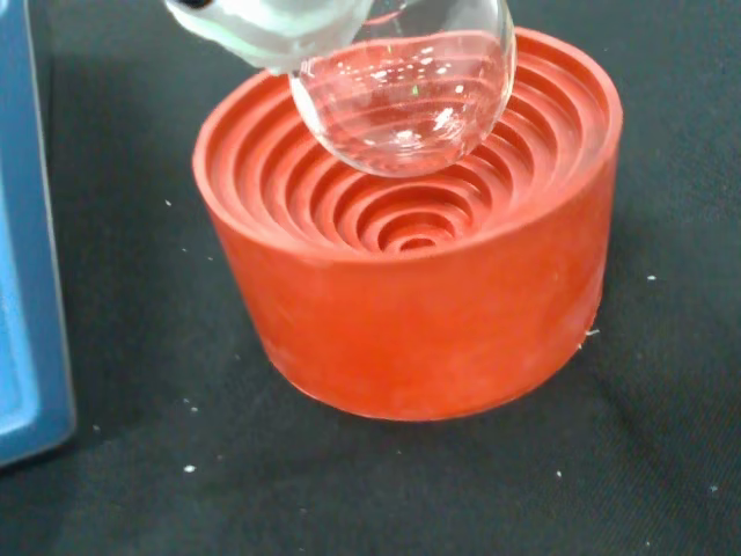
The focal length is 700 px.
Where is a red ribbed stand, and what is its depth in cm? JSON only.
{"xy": [428, 298], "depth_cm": 13.2}
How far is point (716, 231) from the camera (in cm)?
18.6
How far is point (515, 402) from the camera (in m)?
0.157
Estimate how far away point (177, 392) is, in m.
0.173
